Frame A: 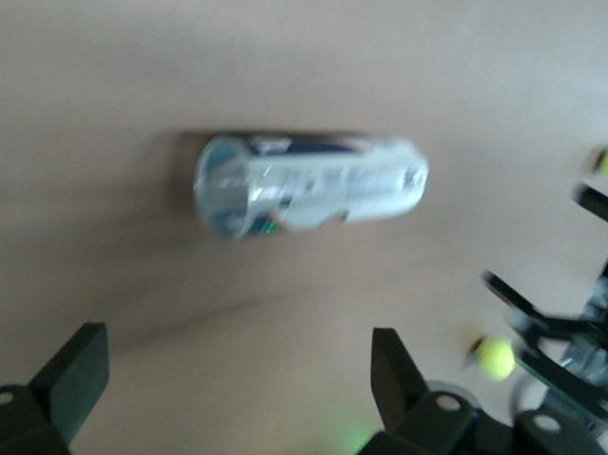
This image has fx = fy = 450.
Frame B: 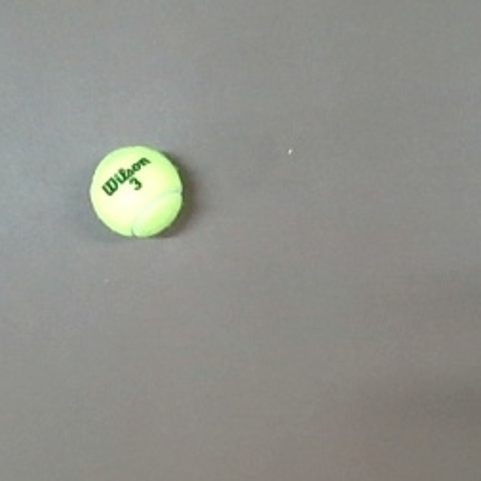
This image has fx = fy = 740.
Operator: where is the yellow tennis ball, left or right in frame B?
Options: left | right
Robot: left
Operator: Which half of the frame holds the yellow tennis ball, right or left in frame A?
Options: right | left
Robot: right
